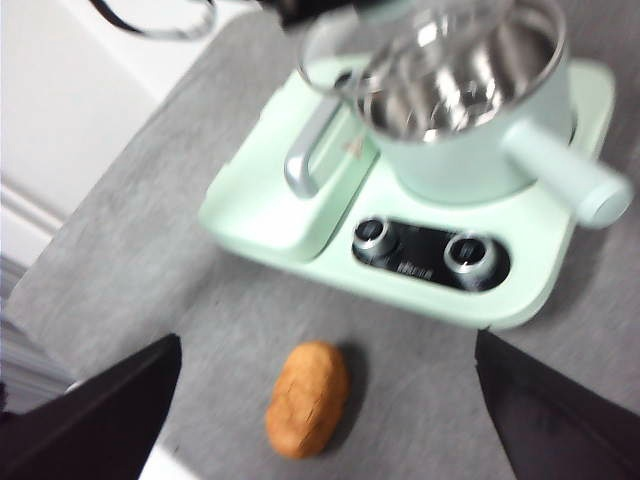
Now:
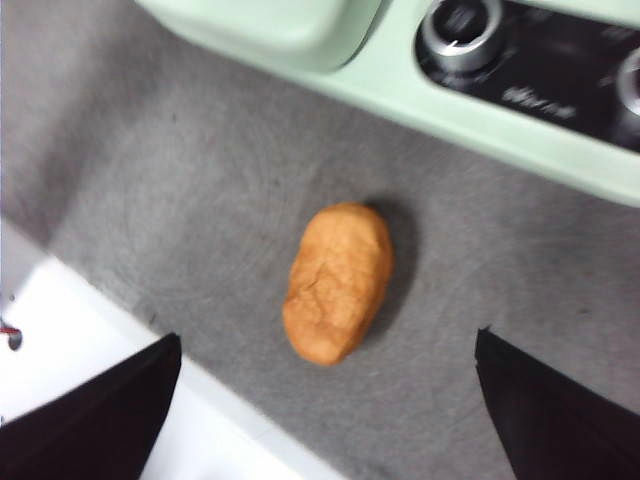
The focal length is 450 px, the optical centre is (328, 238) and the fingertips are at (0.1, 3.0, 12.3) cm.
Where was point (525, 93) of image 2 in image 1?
[408, 265]
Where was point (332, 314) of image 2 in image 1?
[297, 413]
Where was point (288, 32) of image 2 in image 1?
[284, 238]
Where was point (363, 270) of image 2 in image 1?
[320, 380]
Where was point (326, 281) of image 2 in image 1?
[295, 389]
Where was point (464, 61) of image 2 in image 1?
[376, 250]
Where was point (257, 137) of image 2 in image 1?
[268, 310]
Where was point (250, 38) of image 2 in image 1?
[264, 244]
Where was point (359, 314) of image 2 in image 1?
[316, 412]
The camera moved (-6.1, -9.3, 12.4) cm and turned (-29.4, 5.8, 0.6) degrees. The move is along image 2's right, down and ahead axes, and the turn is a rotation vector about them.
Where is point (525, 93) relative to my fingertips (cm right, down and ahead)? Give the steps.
In image 1: (408, 265)
Lens distortion: small
Corrected for the turn = (408, 265) rotated by (29.4, -5.8, -0.6) degrees = (366, 19)
Parallax in x = 366 − 525 = -159 px
Pixels from centre = 366 − 328 = 38 px
Depth = (focal length × move right − pixels from centre × move ahead) / parallax = (450 × (-6.1) − 38 × 12.4) / (-159) = (-2745 − 471.2) / (-159) = -3216.2 / (-159) = 20.2 cm
Right of the camera = (x − centre x) × depth / focal length = (525 − 328) × 20.2 / 450 = 8.8 cm
Down from the camera = (y − centre y) × depth / focal length = (93 − 238) × 20.2 / 450 = -6.5 cm
From the fingertips = (right, down, depth) − fingertips = (8.8, -6.5, 20.2) − (0.1, 3.0, 12.3) = (8.7, -9.5, 7.9) cm
Between the fingers? no
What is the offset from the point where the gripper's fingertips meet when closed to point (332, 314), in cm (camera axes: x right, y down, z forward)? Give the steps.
In image 1: (297, 413)
Lens distortion: small
Corrected for the turn = (297, 413) rotated by (29.4, -5.8, -0.6) degrees = (254, 174)
Parallax in y = 174 − 314 = -140 px
Pixels from centre = 174 − 238 = -64 px
Depth = (focal length × move down − pixels from centre × move ahead) / parallax = (450 × (-9.3) − (-64) × 12.4) / (-140) = (-4185 − (-793.6)) / (-140) = -3391.4 / (-140) = 24.2 cm
Right of the camera = (x − centre x) × depth / focal length = (332 − 328) × 24.2 / 450 = 0.2 cm
Down from the camera = (y − centre y) × depth / focal length = (314 − 238) × 24.2 / 450 = 4.1 cm
From the fingertips = (right, down, depth) − fingertips = (0.2, 4.1, 24.2) − (0.1, 3.0, 12.3) = (0.1, 1.1, 11.9) cm
Between the fingers? no
